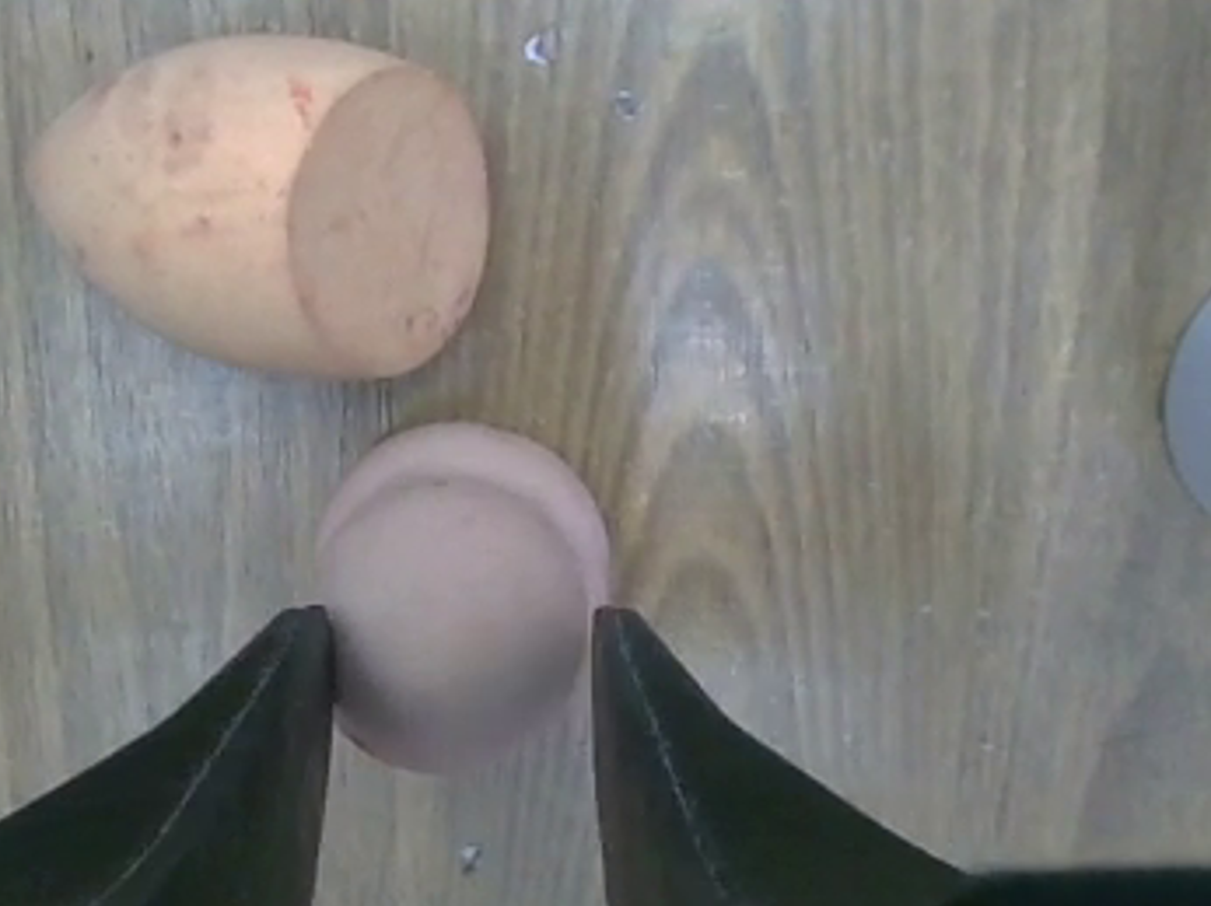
Prompt: Which vertical rule-of-thirds line is the peach egg-shaped sponge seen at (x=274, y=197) nearer to: right or left?
Response: left

Prompt: Would the peach egg-shaped sponge be cut away before the middle if you cropped the photo bit by bit from its left side?
Response: yes

